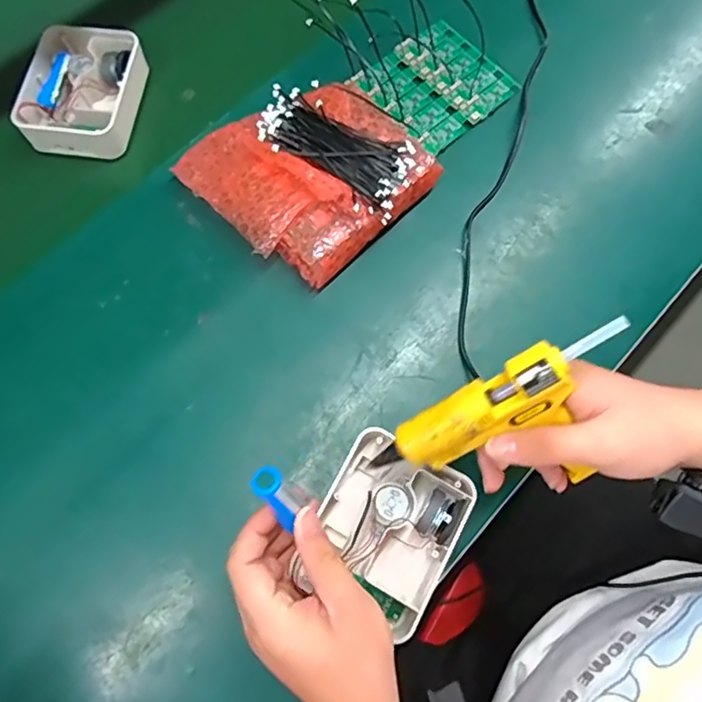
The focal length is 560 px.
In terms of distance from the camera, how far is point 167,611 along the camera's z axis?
0.422 meters

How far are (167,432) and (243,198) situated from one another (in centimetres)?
21.5

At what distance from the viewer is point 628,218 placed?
548 millimetres

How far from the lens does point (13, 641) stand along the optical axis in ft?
1.472

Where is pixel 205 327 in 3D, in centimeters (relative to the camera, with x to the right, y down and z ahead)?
(-13.0, -2.1, 49.4)

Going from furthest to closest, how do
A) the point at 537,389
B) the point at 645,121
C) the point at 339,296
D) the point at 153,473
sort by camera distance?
1. the point at 645,121
2. the point at 339,296
3. the point at 153,473
4. the point at 537,389

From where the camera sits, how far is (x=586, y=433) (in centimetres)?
34.4

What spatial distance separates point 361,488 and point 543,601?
0.256 m

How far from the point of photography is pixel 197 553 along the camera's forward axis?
0.444 m

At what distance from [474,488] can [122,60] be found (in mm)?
524

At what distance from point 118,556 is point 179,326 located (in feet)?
0.639

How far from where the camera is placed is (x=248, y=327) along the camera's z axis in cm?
49.5

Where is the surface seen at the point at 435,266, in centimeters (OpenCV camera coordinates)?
(7.9, -8.0, 52.5)

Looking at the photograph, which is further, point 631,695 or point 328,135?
point 328,135

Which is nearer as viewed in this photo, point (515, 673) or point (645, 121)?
point (515, 673)

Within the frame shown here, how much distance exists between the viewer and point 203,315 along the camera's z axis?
49.8cm

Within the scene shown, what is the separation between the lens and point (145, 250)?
20.21 inches

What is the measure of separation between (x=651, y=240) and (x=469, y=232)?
0.181 meters

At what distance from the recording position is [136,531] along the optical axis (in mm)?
445

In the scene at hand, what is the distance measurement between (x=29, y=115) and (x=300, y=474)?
428 millimetres

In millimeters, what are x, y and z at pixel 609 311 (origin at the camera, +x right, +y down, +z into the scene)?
(236, -36, 516)

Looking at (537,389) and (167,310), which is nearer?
(537,389)

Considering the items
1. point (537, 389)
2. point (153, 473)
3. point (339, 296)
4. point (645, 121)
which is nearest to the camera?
point (537, 389)
